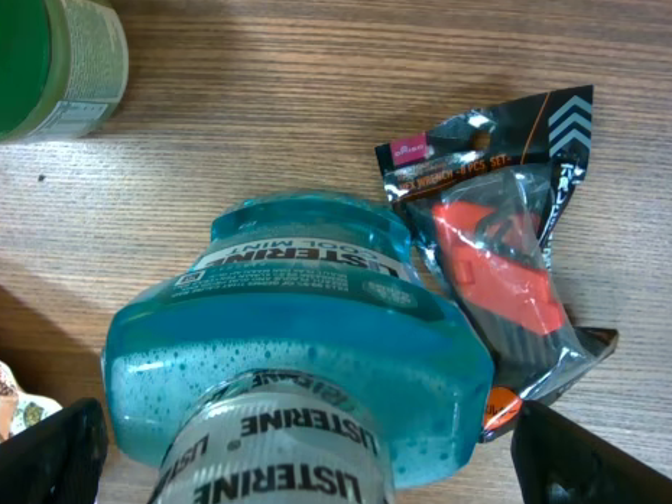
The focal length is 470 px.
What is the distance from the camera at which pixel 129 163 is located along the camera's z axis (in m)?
0.199

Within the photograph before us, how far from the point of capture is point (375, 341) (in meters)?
0.083

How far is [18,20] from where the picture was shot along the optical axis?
4.47 inches

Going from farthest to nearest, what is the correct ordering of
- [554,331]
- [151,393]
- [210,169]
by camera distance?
[210,169] → [554,331] → [151,393]

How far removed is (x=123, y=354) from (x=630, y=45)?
0.214 m

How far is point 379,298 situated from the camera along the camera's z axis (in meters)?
0.092

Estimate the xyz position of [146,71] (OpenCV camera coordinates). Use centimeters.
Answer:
(-7.9, -7.5, 18.9)

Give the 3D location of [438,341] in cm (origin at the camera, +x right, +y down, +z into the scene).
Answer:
(1.8, 1.6, 8.6)

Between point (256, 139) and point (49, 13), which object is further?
point (256, 139)

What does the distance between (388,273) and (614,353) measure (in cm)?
17.0

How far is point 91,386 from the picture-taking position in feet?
0.750

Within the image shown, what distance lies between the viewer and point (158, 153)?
198mm

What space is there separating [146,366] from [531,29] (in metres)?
0.188

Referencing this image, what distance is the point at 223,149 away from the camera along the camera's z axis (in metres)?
0.198

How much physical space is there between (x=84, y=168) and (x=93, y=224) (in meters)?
0.025

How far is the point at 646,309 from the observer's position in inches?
8.72

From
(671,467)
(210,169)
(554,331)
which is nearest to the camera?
(554,331)

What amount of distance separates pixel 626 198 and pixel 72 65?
22.0 cm

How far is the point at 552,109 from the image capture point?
17.3cm

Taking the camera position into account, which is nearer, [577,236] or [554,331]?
[554,331]

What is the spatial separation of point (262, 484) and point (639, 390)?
23.7 centimetres

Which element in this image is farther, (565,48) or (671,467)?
(671,467)

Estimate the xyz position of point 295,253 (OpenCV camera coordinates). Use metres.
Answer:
(-0.010, 0.000, 0.111)
